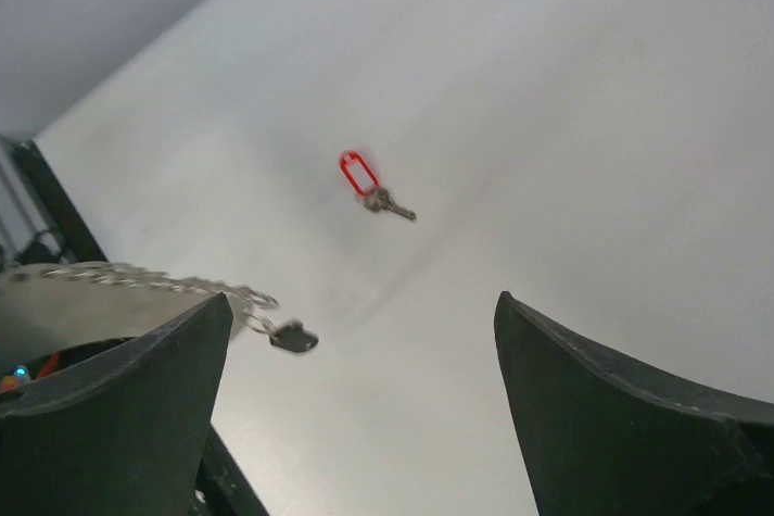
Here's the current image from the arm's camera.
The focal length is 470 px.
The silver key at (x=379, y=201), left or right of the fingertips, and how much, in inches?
0.6 inches right to line up with the silver key at (x=379, y=201).

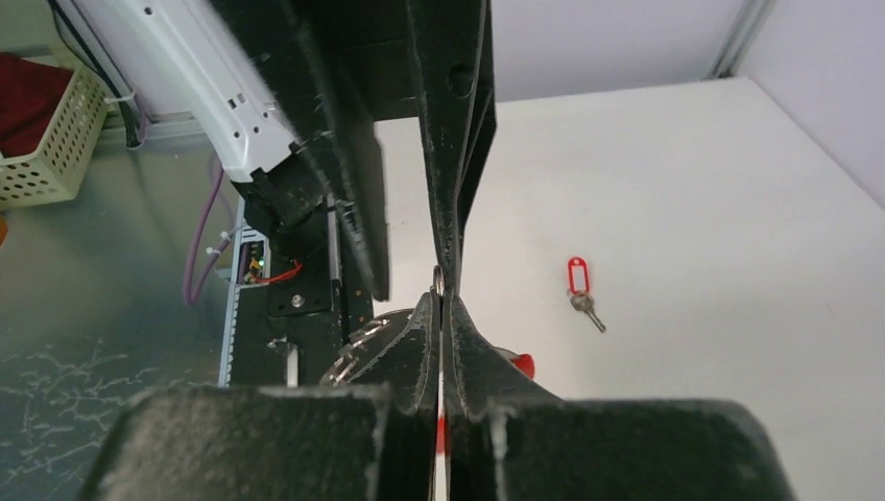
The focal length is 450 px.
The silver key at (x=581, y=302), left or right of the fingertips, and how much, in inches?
6.2 inches right to line up with the silver key at (x=581, y=302).

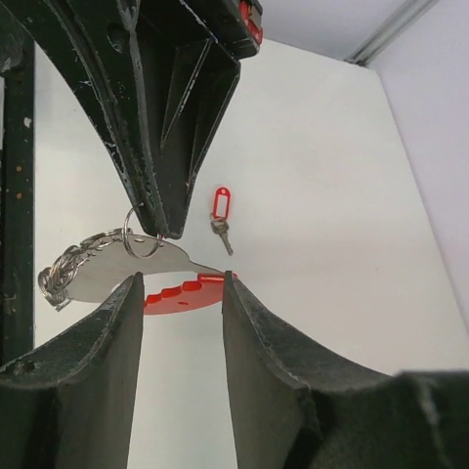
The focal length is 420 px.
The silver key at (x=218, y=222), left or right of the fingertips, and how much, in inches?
1.8 inches right to line up with the silver key at (x=218, y=222).

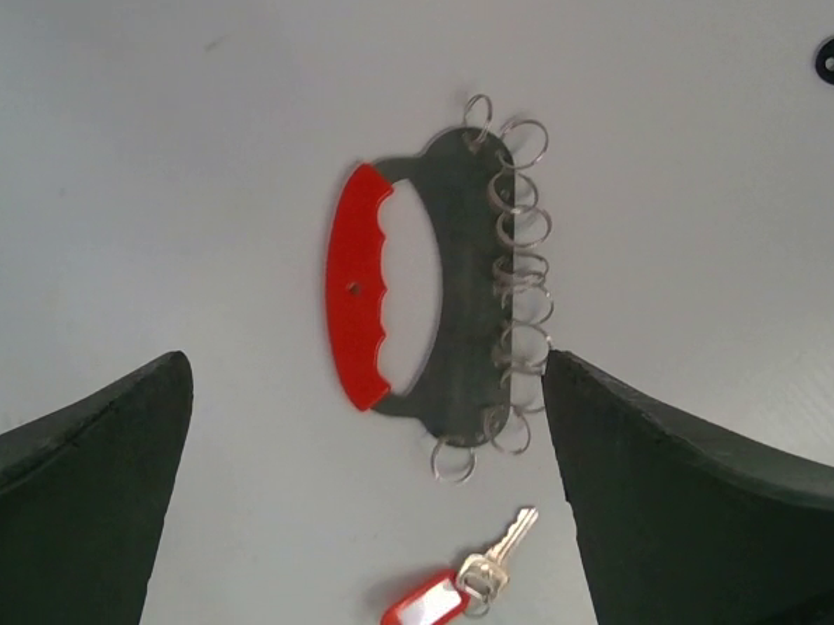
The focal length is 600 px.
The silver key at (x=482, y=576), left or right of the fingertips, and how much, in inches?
2.2 inches right to line up with the silver key at (x=482, y=576).

